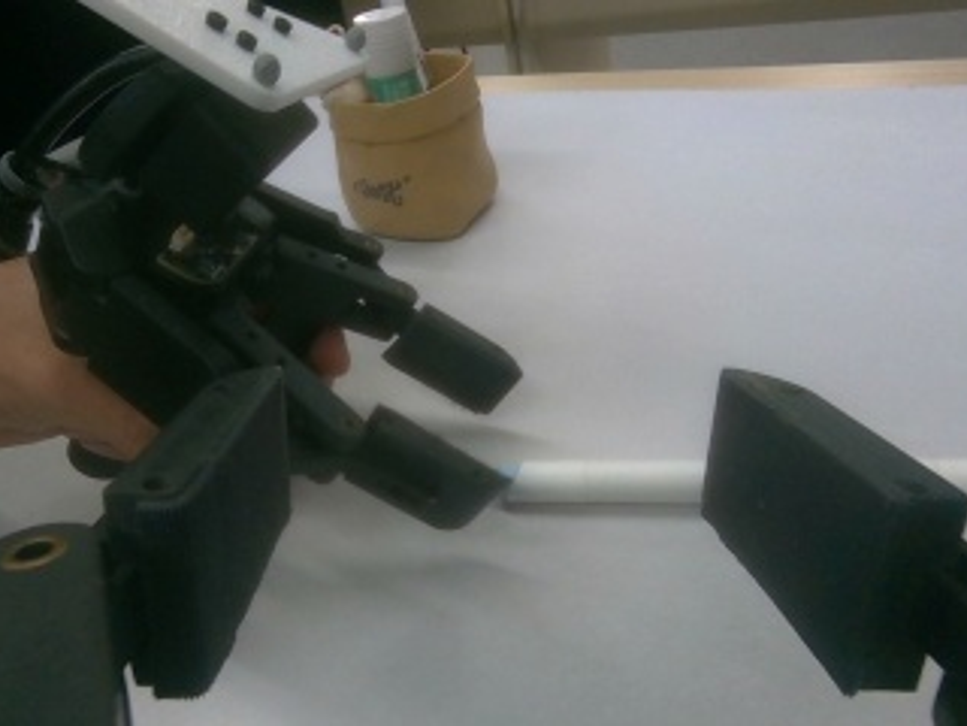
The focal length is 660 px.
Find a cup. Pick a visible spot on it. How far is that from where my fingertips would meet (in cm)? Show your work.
Where the fingertips would meet: pixel (489, 401), depth ~ 11.2 cm
Cup: pixel (415, 143), depth ~ 31.5 cm
Ahead = object depth - fingertip depth = 31.5 - 11.2 = 20.3 cm
Right of the fingertips ~ -1.9 cm
Down from the fingertips ~ -11.2 cm
Distance = sqrt(ahead**2 + right**2 + down**2) = sqrt(20.3**2 + (-1.9)**2 + (-11.2)**2) = 23.3 cm
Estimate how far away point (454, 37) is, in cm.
185.1
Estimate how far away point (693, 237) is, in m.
0.303
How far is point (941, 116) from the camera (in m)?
0.339
